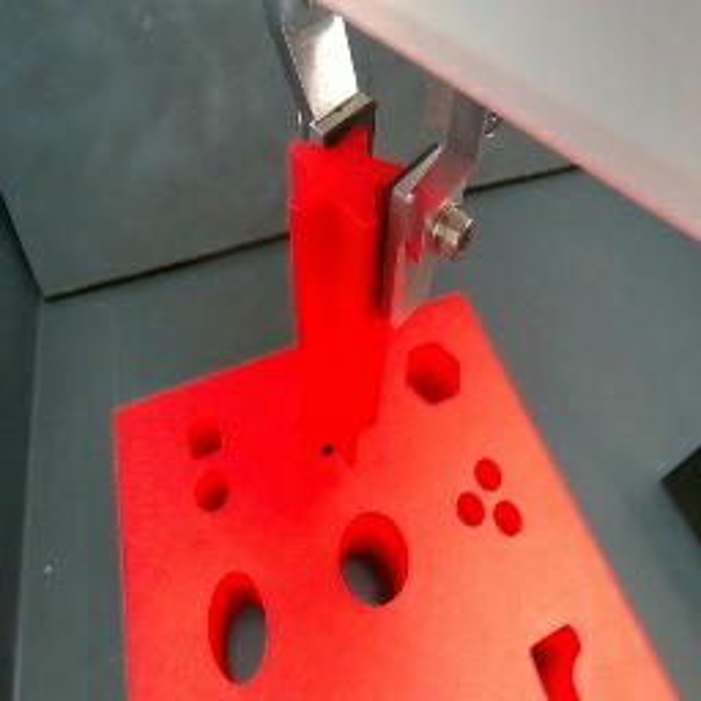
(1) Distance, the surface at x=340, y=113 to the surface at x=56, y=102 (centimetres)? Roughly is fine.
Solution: About 30 centimetres, straight-line.
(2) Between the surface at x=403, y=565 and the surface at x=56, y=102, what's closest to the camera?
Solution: Should be the surface at x=403, y=565.
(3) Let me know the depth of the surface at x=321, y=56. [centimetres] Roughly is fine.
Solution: The surface at x=321, y=56 sits about 12 centimetres away.
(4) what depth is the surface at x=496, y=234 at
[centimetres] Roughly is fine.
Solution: Roughly 41 centimetres.
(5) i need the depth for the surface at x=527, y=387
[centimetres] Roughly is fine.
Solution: Around 33 centimetres.
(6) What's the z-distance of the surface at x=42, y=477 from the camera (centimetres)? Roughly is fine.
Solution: 27 centimetres, roughly.
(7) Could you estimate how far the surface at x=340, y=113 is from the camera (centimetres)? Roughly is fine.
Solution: 13 centimetres from the camera.
